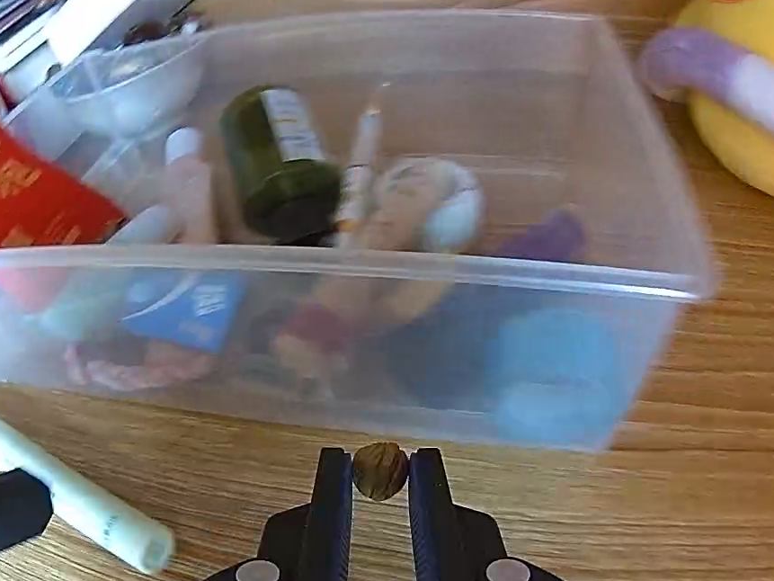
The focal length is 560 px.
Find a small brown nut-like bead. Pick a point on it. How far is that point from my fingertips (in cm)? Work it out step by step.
Where the fingertips would meet: pixel (377, 484), depth ~ 12.9 cm
Small brown nut-like bead: pixel (380, 470), depth ~ 12.7 cm
Forward = object depth - fingertip depth = 12.7 - 12.9 = -0.2 cm
Right of the fingertips ~ 0.1 cm
Down from the fingertips ~ -0.4 cm
Distance = sqrt(forward**2 + right**2 + down**2) = sqrt((-0.2)**2 + 0.1**2 + (-0.4)**2) = 0.5 cm
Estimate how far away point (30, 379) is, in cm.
18.9
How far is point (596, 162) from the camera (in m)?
0.21
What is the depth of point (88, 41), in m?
0.26
